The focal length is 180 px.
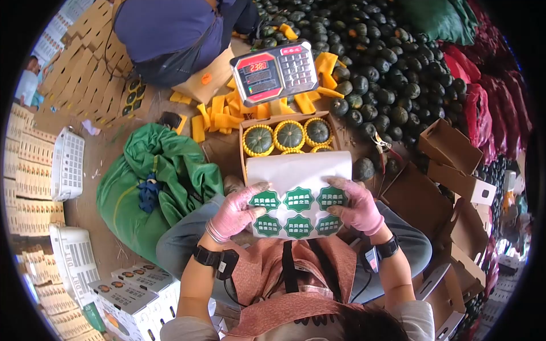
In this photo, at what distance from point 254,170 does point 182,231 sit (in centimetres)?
26.9

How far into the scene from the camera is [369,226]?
0.283 meters

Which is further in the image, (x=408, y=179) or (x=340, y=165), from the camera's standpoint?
(x=408, y=179)

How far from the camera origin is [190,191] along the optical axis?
0.651 metres

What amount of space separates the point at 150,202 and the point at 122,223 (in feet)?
0.511

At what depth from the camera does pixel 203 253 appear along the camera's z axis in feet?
0.977

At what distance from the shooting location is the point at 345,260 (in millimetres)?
439

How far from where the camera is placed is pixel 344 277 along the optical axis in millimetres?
385

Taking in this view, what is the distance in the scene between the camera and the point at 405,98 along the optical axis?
0.661 metres

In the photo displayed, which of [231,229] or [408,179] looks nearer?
[231,229]

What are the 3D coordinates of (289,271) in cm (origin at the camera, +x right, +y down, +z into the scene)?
(4.3, 25.4, 38.8)

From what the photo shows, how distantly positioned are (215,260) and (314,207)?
22.9cm

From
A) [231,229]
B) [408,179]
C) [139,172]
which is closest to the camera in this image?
[231,229]

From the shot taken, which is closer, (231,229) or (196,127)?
(231,229)

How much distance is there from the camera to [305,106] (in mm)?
779

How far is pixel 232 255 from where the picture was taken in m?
0.307

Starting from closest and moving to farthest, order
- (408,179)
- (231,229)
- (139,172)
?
(231,229), (139,172), (408,179)

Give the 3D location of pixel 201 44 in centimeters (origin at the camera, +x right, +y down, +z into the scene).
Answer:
(-25.2, -45.2, 46.3)

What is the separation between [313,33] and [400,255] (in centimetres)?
112.4

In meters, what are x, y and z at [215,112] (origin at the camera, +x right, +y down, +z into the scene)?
(-0.267, -0.270, 0.753)

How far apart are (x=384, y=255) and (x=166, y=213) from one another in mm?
645

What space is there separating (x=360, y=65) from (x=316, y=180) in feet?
2.797

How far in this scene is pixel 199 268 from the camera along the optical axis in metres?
0.291
